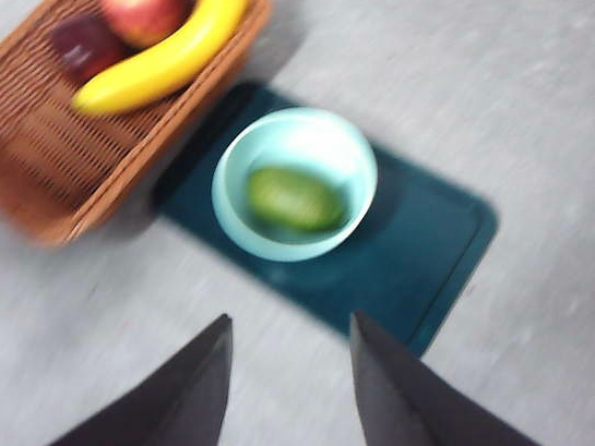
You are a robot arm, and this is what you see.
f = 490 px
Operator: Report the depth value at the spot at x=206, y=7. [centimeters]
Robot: ~41.0 cm.
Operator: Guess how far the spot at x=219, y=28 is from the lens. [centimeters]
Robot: ~40.9 cm.
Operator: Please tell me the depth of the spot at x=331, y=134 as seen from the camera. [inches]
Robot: ~15.2 in.
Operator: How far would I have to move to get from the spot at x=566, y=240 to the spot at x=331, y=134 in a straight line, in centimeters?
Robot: ~20.4 cm.
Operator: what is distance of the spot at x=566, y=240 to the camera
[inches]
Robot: ~15.6 in.
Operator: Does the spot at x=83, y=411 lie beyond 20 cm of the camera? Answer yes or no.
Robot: Yes.
